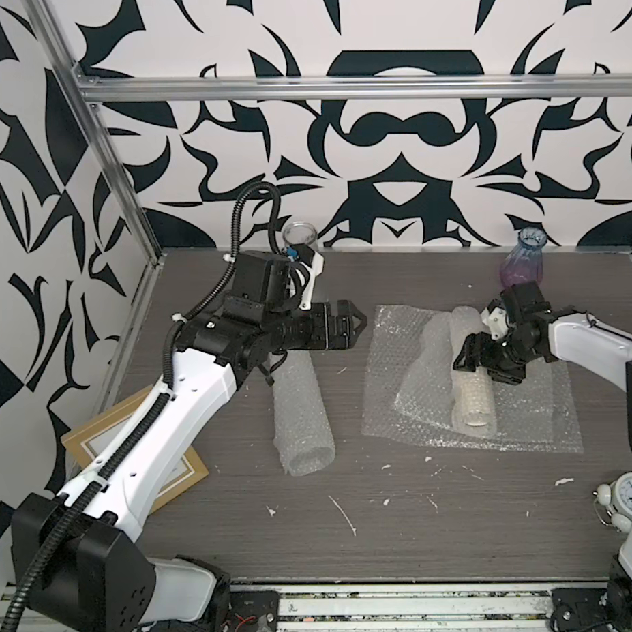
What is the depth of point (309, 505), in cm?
86.4
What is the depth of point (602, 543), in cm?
82.3
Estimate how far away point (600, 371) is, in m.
0.641
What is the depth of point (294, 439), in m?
0.847
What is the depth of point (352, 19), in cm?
86.8
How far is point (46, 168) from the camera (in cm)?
88.0
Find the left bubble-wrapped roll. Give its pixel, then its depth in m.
(301, 420), 0.862 m
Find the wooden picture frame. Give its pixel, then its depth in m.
(188, 472), 0.864 m
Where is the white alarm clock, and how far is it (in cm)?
(609, 498), 83.0 cm
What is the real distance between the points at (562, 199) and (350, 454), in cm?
74.1
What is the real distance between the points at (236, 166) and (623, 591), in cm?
99.7
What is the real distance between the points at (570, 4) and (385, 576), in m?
0.962
